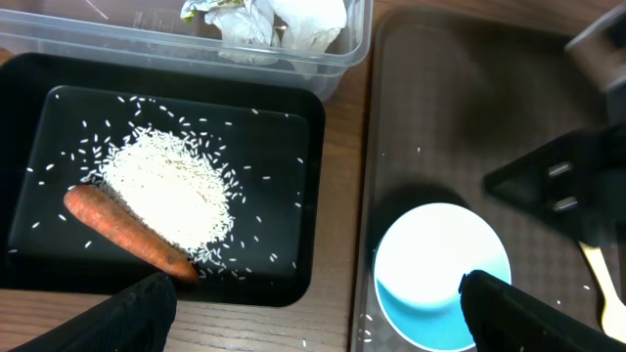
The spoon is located 38.1 centimetres from the end effector's fingertips.
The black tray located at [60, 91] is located 33.3 centimetres from the end effector's fingertips.
